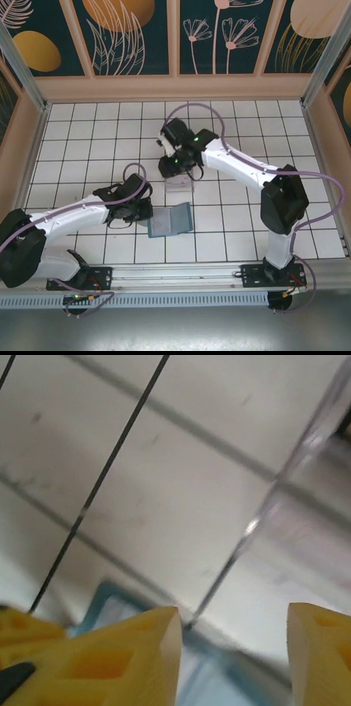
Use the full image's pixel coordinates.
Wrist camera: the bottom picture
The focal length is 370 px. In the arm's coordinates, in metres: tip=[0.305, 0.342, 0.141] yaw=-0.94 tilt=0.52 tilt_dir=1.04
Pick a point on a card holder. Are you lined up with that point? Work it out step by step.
Card holder: at (109, 598)
Going straight down, the gripper lands at: (279, 548)
Offset right in the image: about -0.113 m
Offset up in the image: about -0.035 m
Image right, in the arm's axes = (cos(yaw), sin(yaw)) = (cos(-0.94), sin(-0.94)) = (0.590, -0.808)
Image up, in the arm's axes = (-sin(yaw), cos(yaw)) = (0.808, 0.590)
Move = offset right * image right + offset up * image up = -0.113 * (0.590, -0.808) + (-0.035) * (0.808, 0.590) = (-0.095, 0.071) m
Target = tip + move = (0.305, 0.342) + (-0.095, 0.071) = (0.210, 0.413) m
Length of the move = sqrt((-0.095)^2 + 0.071^2) = 0.119 m
Lined up (within 0.02 m)? 0.119 >= 0.02, so no
